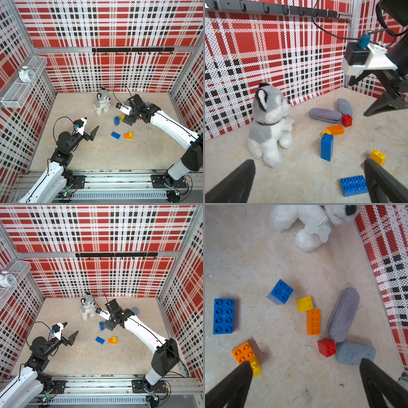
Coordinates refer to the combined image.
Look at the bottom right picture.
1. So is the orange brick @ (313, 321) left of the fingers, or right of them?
right
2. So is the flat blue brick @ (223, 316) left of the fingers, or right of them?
left
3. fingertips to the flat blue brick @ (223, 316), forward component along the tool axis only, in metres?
0.124 metres
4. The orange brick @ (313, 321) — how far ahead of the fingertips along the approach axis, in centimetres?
18.7 centimetres
